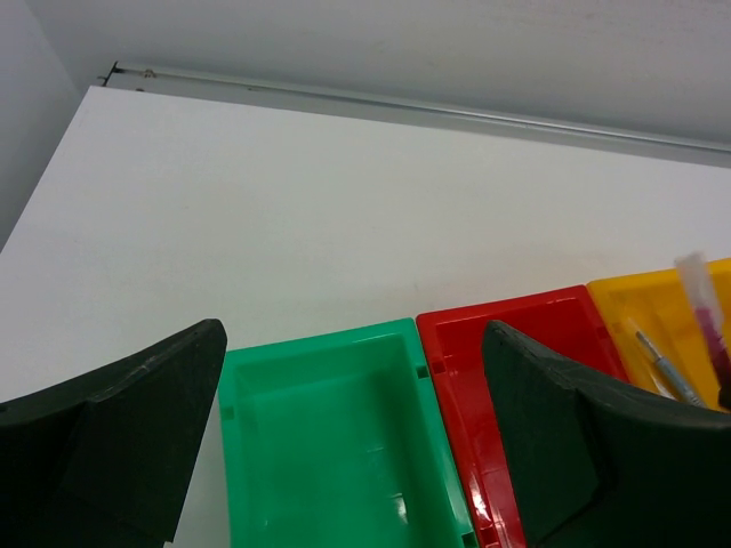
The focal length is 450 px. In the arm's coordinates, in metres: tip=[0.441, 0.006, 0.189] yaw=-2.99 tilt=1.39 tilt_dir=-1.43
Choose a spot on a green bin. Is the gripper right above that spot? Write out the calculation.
Green bin: pixel (331, 457)
Going straight down, the gripper lands at: (340, 432)
Gap right in the picture ≈ -0.005 m
Gap up in the picture ≈ -0.017 m
Picture right, in the arm's axes = (cos(yaw), sin(yaw)) = (cos(-2.99), sin(-2.99)) = (-0.989, -0.151)
Picture up, in the arm's axes = (-sin(yaw), cos(yaw)) = (0.151, -0.989)
Move = gap right · picture right + gap up · picture up = -0.005 · (-0.989, -0.151) + (-0.017) · (0.151, -0.989) = (0.002, 0.018) m
Target = tip + move = (0.441, 0.006) + (0.002, 0.018) = (0.443, 0.024) m
Length of the move = √(0.002² + 0.018²) = 0.018 m
Lined up (within 0.02 m)? 0.018 < 0.02, so yes
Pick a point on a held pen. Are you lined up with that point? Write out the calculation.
Held pen: pixel (703, 314)
Going straight down, the gripper lands at: (340, 432)
Gap right in the picture ≈ 0.198 m
Gap up in the picture ≈ 0.044 m
Picture right, in the arm's axes = (cos(yaw), sin(yaw)) = (cos(-2.99), sin(-2.99)) = (-0.989, -0.151)
Picture up, in the arm's axes = (-sin(yaw), cos(yaw)) = (0.151, -0.989)
Move = gap right · picture right + gap up · picture up = 0.198 · (-0.989, -0.151) + 0.044 · (0.151, -0.989) = (-0.189, -0.073) m
Target = tip + move = (0.441, 0.006) + (-0.189, -0.073) = (0.252, -0.067) m
Length of the move = √((-0.189)² + (-0.073)²) = 0.203 m
Lined up (within 0.02 m)? 0.203 ≥ 0.02, so no
